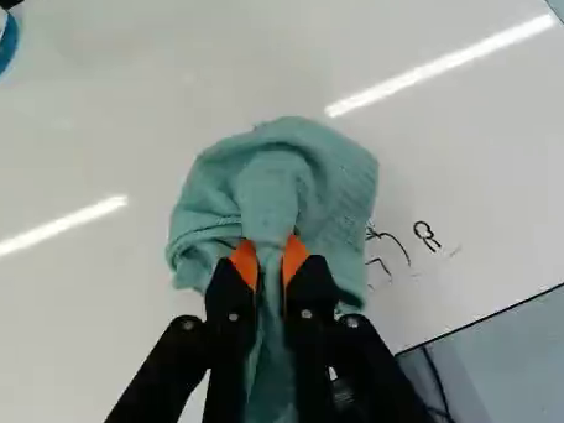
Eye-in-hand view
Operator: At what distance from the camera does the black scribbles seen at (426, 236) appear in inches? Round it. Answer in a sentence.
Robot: The black scribbles seen at (426, 236) are at a depth of 11 inches.
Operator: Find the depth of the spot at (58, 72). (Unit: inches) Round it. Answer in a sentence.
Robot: The z-distance from the camera to the spot at (58, 72) is 14 inches.
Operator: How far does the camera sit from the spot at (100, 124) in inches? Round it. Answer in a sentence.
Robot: The range from the camera to the spot at (100, 124) is 13 inches.
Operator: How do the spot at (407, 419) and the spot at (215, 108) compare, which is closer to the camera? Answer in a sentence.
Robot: When the spot at (407, 419) and the spot at (215, 108) are compared by distance to the camera, the closer is the spot at (407, 419).
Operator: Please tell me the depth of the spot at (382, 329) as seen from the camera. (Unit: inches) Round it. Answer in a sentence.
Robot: The camera sees the spot at (382, 329) at a depth of 11 inches.
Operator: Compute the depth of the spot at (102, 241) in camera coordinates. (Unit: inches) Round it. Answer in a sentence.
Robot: Looking through the camera, the spot at (102, 241) is about 12 inches away.
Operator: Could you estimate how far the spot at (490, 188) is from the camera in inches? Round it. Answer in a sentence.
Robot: The z-distance from the camera to the spot at (490, 188) is 12 inches.
